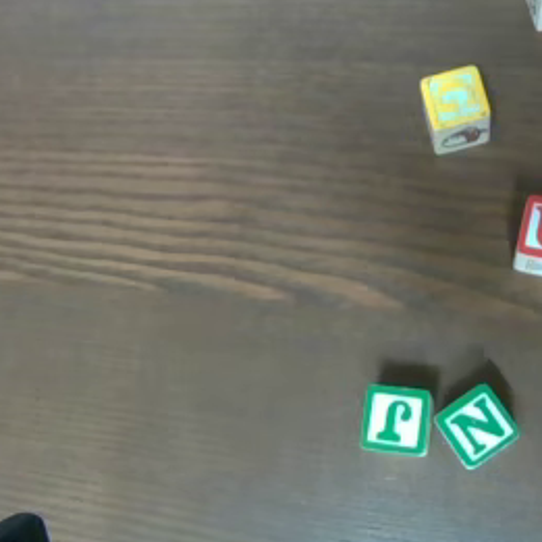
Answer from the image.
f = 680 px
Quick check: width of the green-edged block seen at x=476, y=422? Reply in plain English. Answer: 28 mm or so.
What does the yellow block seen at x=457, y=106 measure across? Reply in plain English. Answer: 29 mm
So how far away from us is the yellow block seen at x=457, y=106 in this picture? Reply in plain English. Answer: The yellow block seen at x=457, y=106 sits about 342 mm away.
